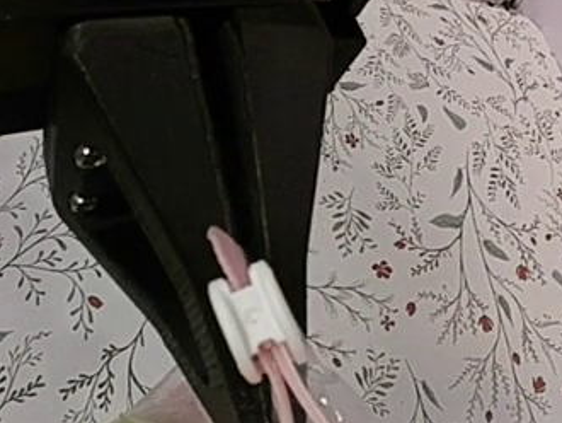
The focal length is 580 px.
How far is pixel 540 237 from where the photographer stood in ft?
1.775

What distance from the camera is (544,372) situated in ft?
1.530

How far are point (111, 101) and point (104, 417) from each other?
32.0 centimetres

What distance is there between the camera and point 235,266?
9.2 centimetres

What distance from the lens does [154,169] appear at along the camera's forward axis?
9.1 centimetres

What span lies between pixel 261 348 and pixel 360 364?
35.2 centimetres

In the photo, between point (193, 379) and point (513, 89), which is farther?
point (513, 89)

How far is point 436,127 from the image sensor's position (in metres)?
0.571

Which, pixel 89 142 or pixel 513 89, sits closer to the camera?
pixel 89 142

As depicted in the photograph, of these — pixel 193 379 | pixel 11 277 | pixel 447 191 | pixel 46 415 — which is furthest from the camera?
pixel 447 191

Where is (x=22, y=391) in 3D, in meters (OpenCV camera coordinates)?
(-0.171, 0.119, 0.347)

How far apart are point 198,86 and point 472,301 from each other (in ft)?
1.431

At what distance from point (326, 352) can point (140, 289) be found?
32.0 cm

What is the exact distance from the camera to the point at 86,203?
4.87 inches

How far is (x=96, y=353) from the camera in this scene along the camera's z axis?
1.227 feet

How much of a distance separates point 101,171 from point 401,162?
44.3 centimetres

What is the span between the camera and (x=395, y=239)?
1.603 feet

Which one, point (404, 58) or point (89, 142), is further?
point (404, 58)

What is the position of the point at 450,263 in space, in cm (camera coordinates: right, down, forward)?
(14.9, 4.4, 49.3)

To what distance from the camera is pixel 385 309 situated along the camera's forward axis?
1.485 ft

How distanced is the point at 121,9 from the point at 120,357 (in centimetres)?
32.6

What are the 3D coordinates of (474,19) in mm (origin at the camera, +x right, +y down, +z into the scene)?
(251, -247, 696)

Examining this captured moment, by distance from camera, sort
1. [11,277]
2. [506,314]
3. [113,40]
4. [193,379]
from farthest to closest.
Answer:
1. [506,314]
2. [11,277]
3. [193,379]
4. [113,40]
